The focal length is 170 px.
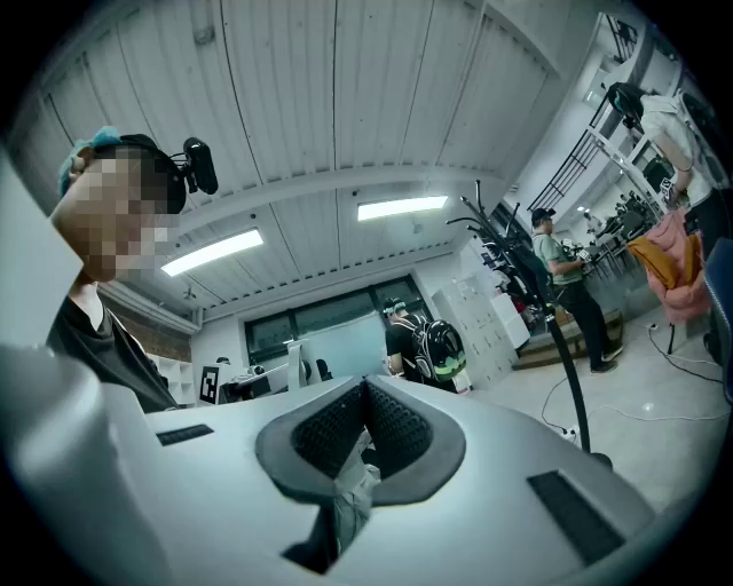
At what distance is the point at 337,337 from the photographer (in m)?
3.227

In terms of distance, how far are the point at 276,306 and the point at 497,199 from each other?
14.796 feet

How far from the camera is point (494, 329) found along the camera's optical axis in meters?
2.554

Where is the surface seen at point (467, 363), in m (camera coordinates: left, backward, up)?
(-1.744, -2.597, -1.243)

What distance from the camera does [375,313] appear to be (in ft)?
11.453

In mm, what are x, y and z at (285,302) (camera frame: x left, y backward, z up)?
(1487, -3020, -214)

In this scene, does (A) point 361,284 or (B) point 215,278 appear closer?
(B) point 215,278

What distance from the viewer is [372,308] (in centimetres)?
353.6

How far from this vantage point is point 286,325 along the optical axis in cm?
316.2

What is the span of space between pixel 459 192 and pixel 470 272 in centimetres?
190.0

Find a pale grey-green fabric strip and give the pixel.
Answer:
(349, 491)

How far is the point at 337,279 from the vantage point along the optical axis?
3.195m

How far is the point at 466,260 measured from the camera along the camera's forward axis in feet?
12.285

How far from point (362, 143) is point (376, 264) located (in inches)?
88.79

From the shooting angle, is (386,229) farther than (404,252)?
No

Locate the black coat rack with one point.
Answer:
(567, 366)

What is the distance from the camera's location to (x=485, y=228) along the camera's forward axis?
30.90 inches

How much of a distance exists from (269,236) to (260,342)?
7.057 ft
